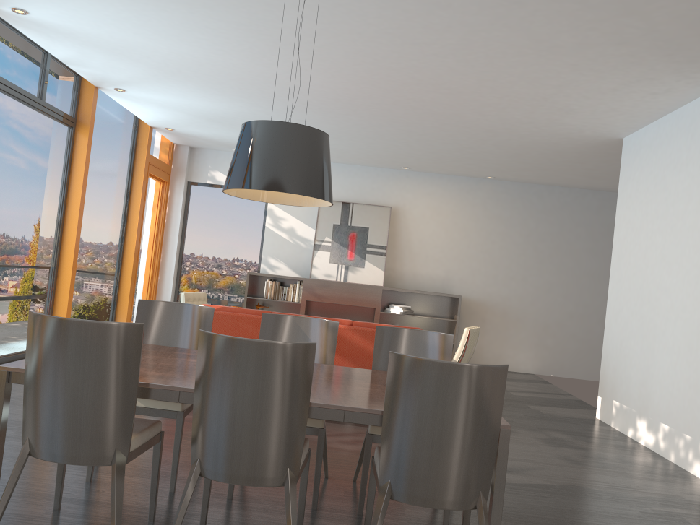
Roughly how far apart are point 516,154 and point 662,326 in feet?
11.6

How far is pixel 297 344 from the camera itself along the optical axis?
248 cm

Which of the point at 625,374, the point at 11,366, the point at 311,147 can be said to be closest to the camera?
the point at 11,366

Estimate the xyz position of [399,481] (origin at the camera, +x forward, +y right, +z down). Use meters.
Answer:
(2.52, 0.19, 0.86)

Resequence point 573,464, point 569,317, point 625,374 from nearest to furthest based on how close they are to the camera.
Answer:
point 573,464, point 625,374, point 569,317

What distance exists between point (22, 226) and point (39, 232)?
1.21 ft

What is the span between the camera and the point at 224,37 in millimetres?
5413

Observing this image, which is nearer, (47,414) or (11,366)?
(47,414)

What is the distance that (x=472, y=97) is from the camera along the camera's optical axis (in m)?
6.34

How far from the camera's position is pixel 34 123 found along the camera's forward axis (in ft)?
21.6

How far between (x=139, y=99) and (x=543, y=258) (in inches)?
266

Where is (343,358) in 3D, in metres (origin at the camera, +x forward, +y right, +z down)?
(5.91, -0.06, 0.89)

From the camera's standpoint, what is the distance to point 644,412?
237 inches

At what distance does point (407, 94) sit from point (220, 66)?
1874 millimetres

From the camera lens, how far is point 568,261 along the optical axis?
10682 mm

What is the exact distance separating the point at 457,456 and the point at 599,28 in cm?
335

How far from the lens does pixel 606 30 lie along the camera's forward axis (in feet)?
14.7

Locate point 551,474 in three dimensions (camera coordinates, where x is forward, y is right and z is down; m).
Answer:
(4.60, 1.44, 1.52)

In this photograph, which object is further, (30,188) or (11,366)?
(30,188)

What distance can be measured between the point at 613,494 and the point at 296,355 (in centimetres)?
292

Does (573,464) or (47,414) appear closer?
(47,414)

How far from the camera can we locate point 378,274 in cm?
1039

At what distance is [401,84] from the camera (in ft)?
20.2
